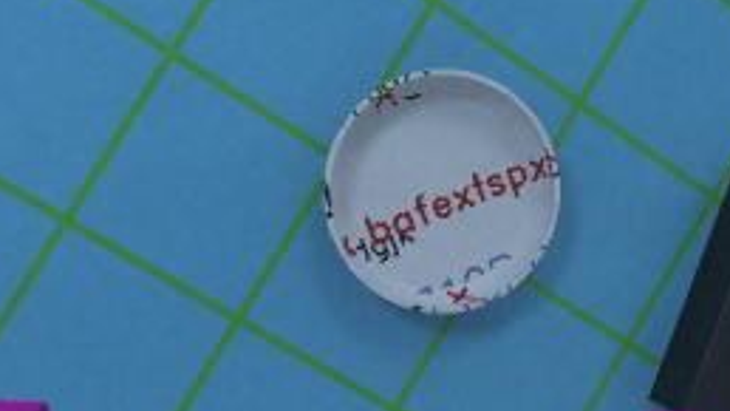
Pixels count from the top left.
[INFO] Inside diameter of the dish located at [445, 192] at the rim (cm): 5.4
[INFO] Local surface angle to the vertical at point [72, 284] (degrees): 90
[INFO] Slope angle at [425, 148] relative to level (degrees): 0
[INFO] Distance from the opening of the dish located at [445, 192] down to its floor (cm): 0.9
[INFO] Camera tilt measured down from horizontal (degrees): 79
